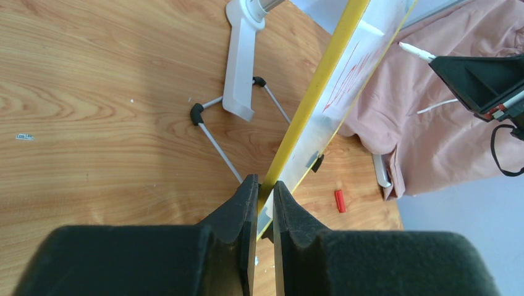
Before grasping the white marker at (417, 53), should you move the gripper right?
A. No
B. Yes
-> B
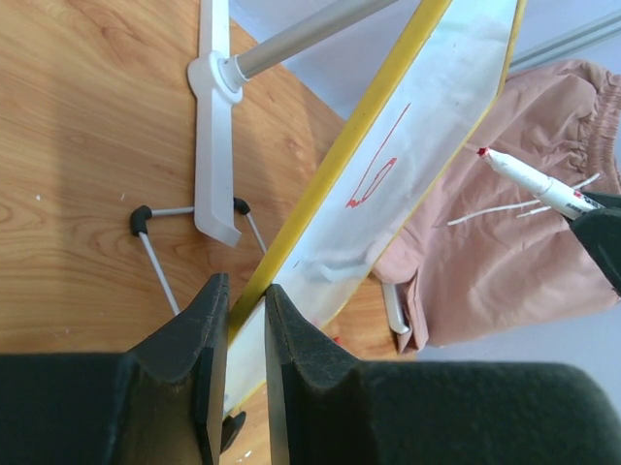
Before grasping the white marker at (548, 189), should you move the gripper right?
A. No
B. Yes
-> B
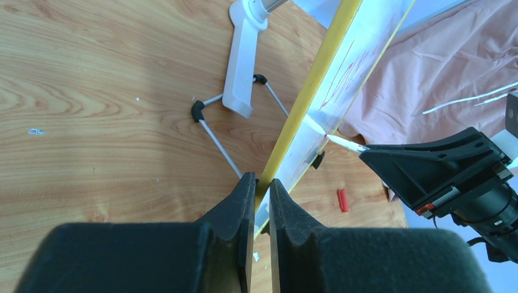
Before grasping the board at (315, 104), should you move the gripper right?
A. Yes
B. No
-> A
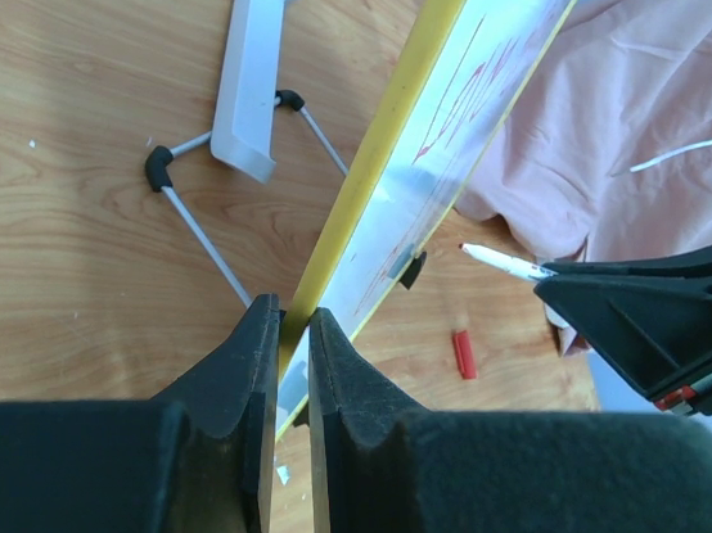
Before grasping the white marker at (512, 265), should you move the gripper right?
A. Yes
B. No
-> A
